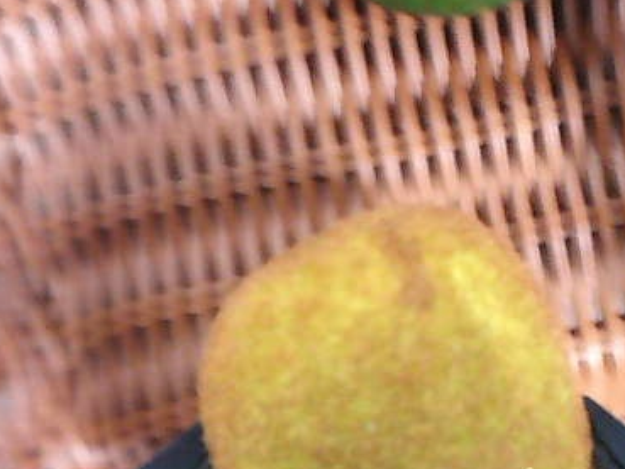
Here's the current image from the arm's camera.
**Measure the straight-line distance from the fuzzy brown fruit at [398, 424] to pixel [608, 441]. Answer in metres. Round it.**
That's roughly 0.03 metres.

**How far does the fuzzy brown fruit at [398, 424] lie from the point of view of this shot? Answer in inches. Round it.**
About 4 inches from the camera.

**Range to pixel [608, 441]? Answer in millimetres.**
Roughly 100 millimetres.

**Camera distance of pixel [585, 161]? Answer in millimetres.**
It's 143 millimetres away.

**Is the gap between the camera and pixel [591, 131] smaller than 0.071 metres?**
No

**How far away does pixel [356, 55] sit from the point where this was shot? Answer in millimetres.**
It's about 147 millimetres away.

